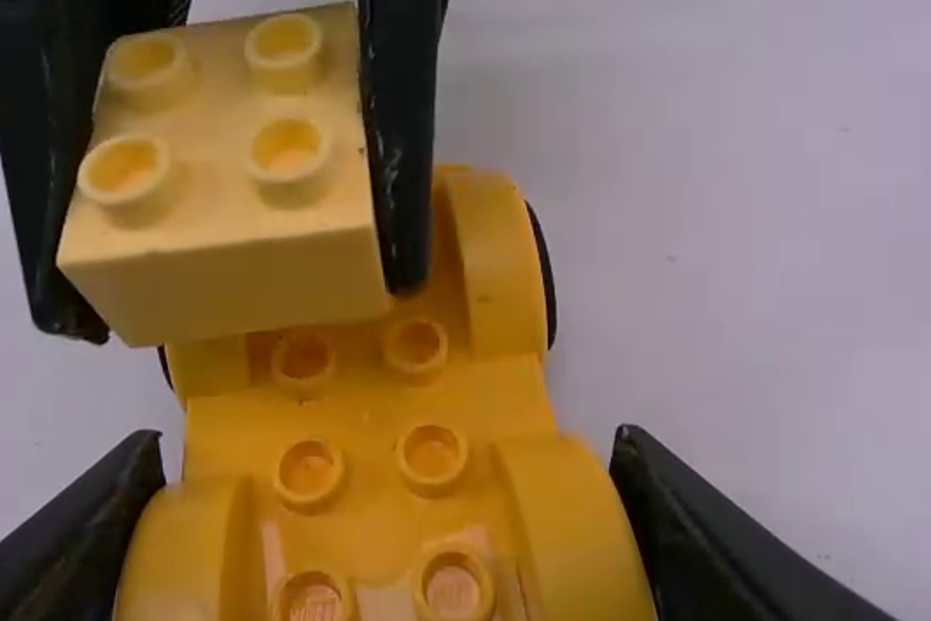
To point right at the square yellow plastic block at pixel [221, 219], I need to shift 18 mm left and 42 mm up.
As far as I can tell, the square yellow plastic block at pixel [221, 219] is 71 mm from the camera.
